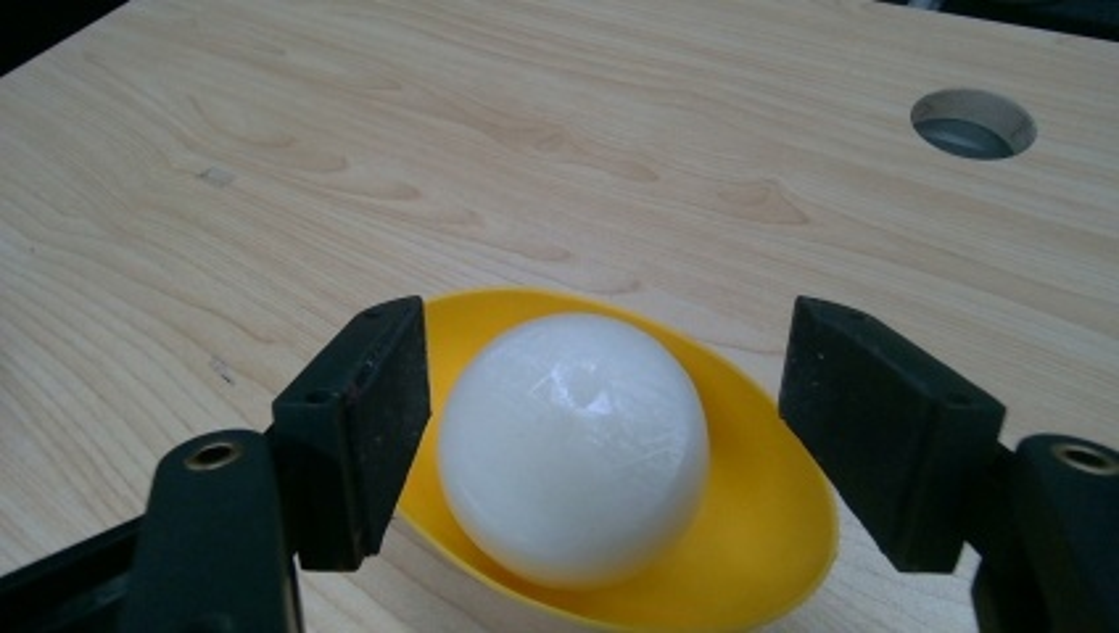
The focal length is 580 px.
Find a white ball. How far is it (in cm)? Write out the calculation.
Position in the image: (574, 428)
Opposite edges: (479, 544), (669, 354)
Span in the image = sqrt((669 - 479)^2 + (544 - 354)^2) = 269 px
Actual span ≈ 6.3 cm
Distance = focal length * actual span / span in the image = 580 * 6.3 / 269 = 13.6 cm
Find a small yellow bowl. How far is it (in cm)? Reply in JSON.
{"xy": [740, 571], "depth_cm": 13.2}
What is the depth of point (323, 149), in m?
0.302
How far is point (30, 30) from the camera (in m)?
0.436
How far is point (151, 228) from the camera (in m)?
0.284
